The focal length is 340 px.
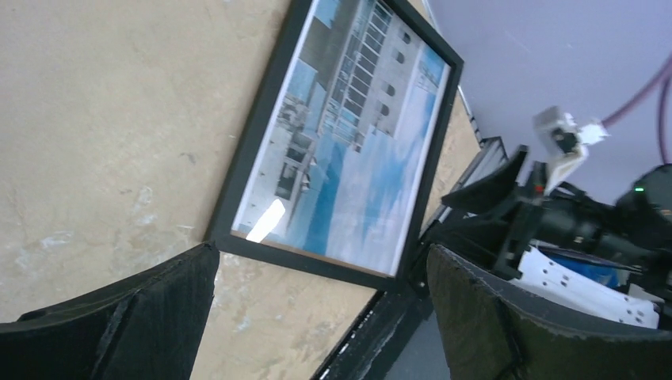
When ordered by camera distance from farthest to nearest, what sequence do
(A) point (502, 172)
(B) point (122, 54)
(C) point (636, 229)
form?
(A) point (502, 172) → (B) point (122, 54) → (C) point (636, 229)

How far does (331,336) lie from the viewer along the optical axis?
19.58 inches

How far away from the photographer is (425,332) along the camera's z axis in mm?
630

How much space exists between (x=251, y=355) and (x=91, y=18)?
0.40 m

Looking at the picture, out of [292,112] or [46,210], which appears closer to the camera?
[46,210]

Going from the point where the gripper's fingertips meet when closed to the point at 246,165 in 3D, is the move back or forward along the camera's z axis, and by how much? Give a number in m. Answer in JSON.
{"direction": "forward", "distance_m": 0.249}

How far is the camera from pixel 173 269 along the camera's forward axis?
105 mm

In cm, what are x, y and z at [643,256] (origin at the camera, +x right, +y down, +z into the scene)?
(28.2, 5.9, 31.4)

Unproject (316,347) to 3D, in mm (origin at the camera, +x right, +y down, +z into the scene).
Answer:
(-35, 219, 481)

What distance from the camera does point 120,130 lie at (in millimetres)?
330

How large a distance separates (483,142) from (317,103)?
0.46m

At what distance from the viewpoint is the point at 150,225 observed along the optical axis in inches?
13.74

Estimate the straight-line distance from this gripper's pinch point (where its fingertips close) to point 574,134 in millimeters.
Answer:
274

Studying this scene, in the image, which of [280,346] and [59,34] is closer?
[59,34]

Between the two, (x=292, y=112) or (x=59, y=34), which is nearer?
(x=59, y=34)

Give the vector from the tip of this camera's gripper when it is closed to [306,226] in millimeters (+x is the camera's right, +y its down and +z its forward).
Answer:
(-39, 20, 312)

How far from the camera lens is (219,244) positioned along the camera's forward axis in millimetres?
377

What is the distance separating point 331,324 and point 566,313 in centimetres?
45.6

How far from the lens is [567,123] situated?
0.987 feet

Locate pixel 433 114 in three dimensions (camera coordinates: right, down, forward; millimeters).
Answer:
(167, -142, 613)

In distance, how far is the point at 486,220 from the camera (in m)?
0.35

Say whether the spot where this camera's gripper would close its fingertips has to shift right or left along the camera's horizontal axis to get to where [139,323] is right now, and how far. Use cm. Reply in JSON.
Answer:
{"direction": "left", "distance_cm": 4.4}

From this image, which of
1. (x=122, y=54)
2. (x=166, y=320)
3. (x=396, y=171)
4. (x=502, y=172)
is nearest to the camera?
(x=166, y=320)

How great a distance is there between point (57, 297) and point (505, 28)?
73.3 centimetres

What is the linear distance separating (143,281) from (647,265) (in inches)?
16.37

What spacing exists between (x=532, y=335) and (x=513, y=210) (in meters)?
0.29

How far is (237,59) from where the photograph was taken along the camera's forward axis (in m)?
0.40
